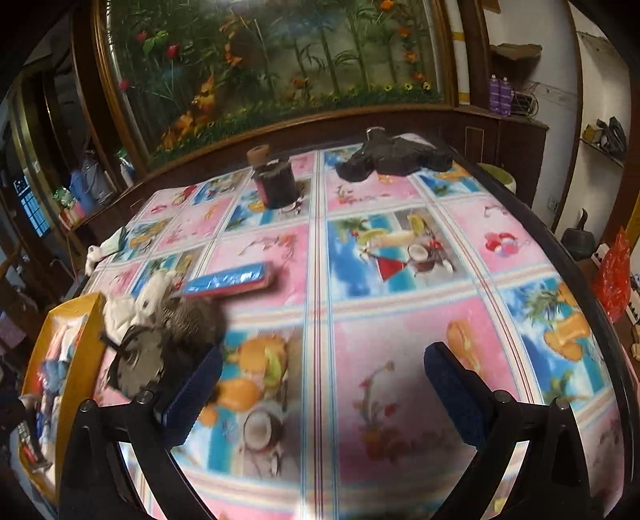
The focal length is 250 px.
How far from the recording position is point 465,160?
34.2 centimetres

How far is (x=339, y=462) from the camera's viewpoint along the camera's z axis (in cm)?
11.6

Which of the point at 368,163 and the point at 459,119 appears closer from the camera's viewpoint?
the point at 368,163

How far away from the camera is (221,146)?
1024mm

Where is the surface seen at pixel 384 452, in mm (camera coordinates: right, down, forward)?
(36, 106, 115)

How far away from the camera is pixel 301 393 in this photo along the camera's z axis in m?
0.15

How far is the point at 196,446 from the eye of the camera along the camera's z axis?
130mm

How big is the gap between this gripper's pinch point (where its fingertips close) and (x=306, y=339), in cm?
5.8

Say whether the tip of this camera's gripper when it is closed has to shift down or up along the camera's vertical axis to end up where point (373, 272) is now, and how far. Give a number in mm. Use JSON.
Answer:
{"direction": "up", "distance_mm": 38}

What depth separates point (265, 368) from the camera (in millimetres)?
172

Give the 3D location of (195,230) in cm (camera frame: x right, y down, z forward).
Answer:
(-20.8, -7.2, 35.5)

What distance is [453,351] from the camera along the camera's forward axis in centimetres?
15.0

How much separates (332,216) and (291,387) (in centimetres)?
20.7

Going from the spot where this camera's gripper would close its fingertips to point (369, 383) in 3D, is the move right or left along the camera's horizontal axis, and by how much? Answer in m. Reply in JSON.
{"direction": "right", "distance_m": 0.029}

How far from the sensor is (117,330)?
0.600 feet

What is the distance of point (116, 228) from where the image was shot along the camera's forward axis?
1119 mm

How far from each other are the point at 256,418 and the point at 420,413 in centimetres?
10.9

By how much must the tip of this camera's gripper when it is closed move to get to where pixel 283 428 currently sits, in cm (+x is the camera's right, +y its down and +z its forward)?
(-2.8, 6.5, 0.8)

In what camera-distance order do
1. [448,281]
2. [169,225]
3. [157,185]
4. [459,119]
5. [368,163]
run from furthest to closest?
[157,185] > [459,119] > [169,225] > [368,163] > [448,281]

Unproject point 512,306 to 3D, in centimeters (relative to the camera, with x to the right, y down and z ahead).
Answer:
(15.5, 2.6, 15.8)

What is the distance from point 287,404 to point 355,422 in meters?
0.05

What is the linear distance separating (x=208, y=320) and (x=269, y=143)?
1.10 m

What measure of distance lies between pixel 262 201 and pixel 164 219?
0.870 feet

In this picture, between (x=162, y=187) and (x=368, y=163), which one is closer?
(x=368, y=163)

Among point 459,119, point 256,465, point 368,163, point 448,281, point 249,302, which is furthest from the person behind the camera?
point 459,119

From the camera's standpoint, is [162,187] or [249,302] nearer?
[249,302]

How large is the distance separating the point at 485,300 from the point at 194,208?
48.8cm
